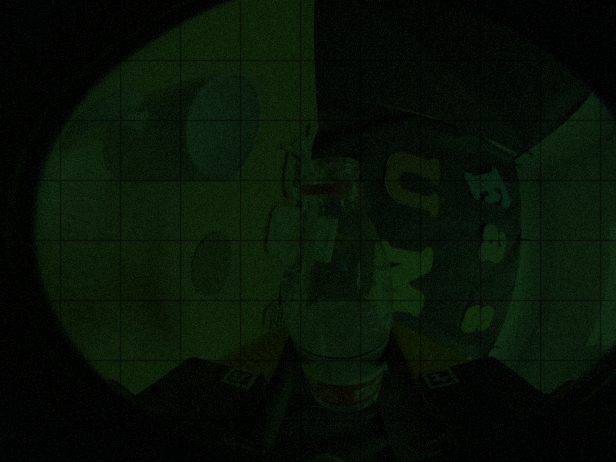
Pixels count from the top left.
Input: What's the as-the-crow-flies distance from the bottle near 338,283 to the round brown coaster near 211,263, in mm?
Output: 261 millimetres
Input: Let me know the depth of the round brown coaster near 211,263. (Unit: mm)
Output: 294 millimetres
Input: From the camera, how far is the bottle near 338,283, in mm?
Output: 92 millimetres
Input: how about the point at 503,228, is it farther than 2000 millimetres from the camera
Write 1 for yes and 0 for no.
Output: 0
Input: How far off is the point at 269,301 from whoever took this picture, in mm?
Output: 544 millimetres
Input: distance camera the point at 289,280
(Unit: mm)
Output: 104 millimetres
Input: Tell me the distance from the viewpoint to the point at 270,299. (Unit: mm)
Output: 553 millimetres
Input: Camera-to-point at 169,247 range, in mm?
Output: 208 millimetres
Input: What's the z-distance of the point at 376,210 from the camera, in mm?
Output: 853 millimetres
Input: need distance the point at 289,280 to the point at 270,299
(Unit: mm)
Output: 497 millimetres
